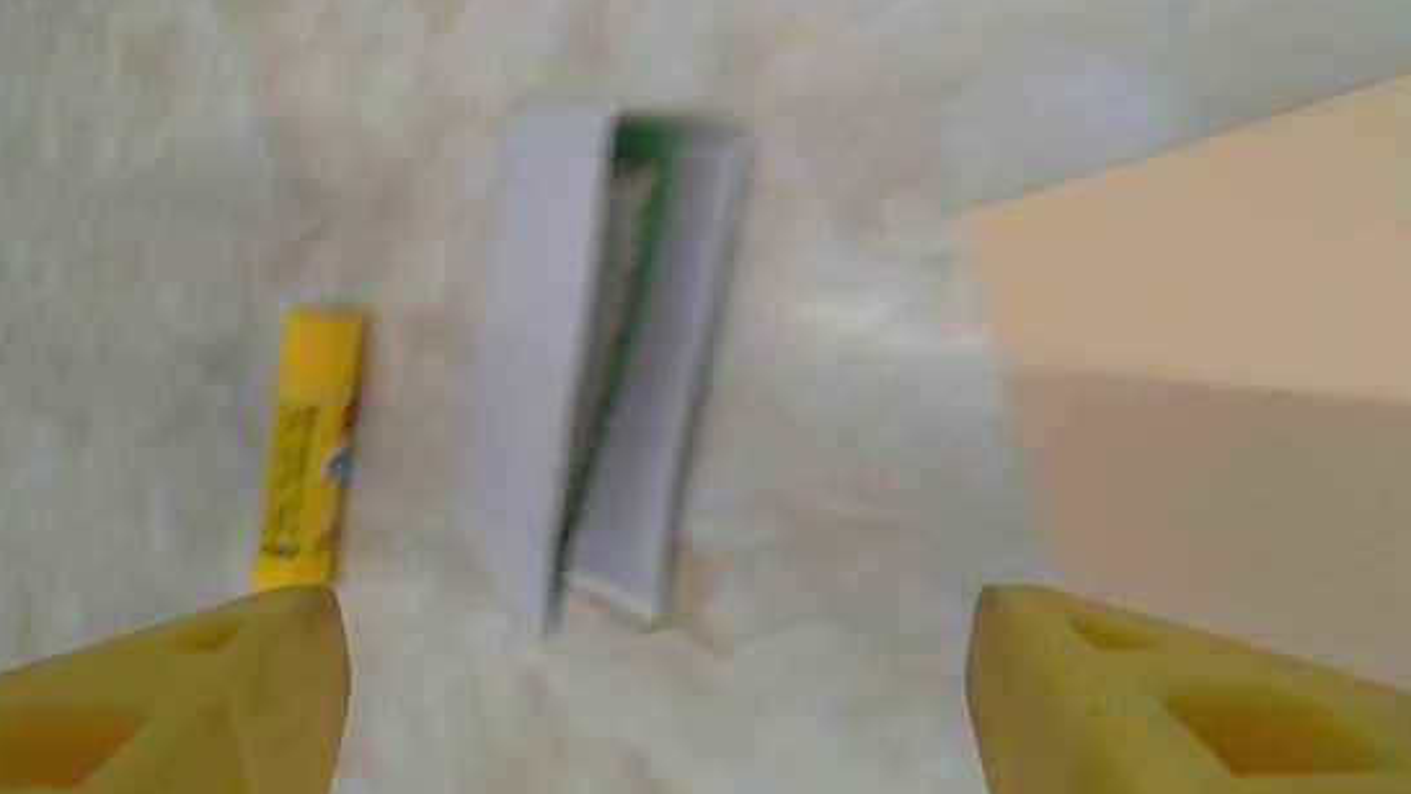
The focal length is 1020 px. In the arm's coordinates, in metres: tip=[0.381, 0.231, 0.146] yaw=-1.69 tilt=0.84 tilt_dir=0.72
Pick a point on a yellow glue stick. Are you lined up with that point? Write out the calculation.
Yellow glue stick: pixel (308, 448)
Going straight down, the gripper lands at: (1097, 469)
Offset right in the picture ≈ -0.237 m
Offset up in the picture ≈ -0.012 m (measured in the arm's xy plane; from this camera angle, the point appears above the landing spot)
Picture right, in the arm's axes = (cos(yaw), sin(yaw)) = (cos(-1.69), sin(-1.69)) = (-0.119, -0.993)
Picture up, in the arm's axes = (-sin(yaw), cos(yaw)) = (0.993, -0.119)
Move = offset right · picture right + offset up · picture up = -0.237 · (-0.119, -0.993) + (-0.012) · (0.993, -0.119) = (0.016, 0.237) m
Goal = tip + move = (0.381, 0.231) + (0.016, 0.237) = (0.397, 0.468) m
Distance to move = √(0.016² + 0.237²) = 0.238 m
Lined up (within 0.02 m)? 0.238 ≥ 0.02, so no
